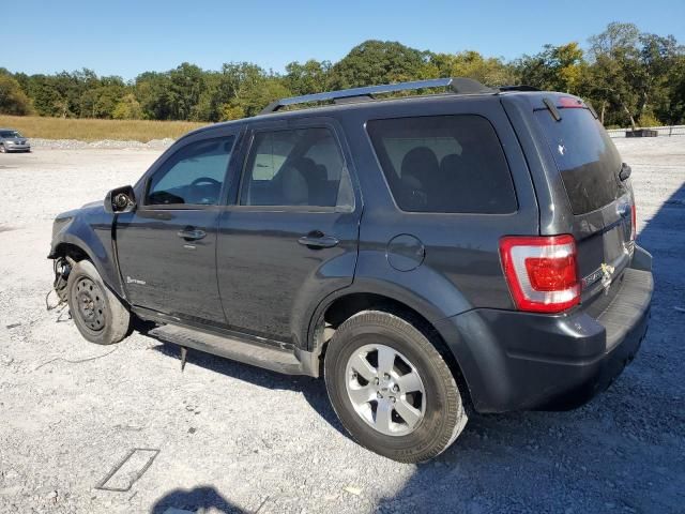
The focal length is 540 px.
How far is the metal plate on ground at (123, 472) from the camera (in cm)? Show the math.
Edges: (95, 487), (159, 450)
Actual size: about 41.5 cm
Apparent size = sqrt((159 - 95)^2 + (487 - 450)^2) = 74 px
Depth = focal length * actual size / apparent size = 540 * 41.5 / 74 = 302.8 cm
